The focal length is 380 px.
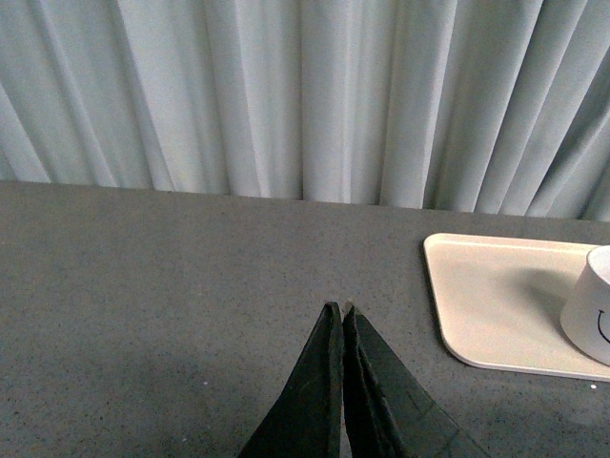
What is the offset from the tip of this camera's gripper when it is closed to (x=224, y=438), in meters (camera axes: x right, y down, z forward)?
(-0.073, 0.140, 0.198)

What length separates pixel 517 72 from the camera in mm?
482

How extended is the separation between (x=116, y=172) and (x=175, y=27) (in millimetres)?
289

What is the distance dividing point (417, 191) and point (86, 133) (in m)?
0.555

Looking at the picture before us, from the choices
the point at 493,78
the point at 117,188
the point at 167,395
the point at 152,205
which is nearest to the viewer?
the point at 167,395

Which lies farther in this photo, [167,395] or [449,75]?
[449,75]

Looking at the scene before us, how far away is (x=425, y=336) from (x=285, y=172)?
37.6 centimetres

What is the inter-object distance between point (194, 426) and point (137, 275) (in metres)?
0.236

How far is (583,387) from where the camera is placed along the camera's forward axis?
347mm

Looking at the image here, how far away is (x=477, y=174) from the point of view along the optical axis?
0.585m

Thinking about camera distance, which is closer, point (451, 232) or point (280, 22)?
point (280, 22)

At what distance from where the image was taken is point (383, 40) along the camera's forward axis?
51.5cm

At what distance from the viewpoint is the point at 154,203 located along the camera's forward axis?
0.658 metres

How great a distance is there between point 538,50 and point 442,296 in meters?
0.325

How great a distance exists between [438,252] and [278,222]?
0.799 feet

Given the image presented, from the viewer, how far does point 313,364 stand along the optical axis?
0.074 m

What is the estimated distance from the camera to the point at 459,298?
450 millimetres

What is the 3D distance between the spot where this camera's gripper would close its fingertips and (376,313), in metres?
0.339

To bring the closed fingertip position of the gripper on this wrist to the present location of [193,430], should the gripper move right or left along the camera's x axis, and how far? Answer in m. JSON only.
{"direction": "left", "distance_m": 0.099}

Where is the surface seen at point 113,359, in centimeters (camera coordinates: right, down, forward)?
(-18.4, 12.0, 36.5)

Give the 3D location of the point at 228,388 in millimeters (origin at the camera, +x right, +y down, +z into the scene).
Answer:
(-68, 138, 339)

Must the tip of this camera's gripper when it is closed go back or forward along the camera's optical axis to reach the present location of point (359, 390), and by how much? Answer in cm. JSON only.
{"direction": "back", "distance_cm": 2.7}

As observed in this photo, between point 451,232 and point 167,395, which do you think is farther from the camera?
point 451,232

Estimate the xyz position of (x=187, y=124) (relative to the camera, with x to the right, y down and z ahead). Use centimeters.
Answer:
(-19.2, -18.0, 62.0)

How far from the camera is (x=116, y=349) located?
37.5cm

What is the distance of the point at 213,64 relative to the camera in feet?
1.776

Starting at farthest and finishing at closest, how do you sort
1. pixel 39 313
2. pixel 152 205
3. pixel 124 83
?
pixel 152 205 > pixel 124 83 > pixel 39 313
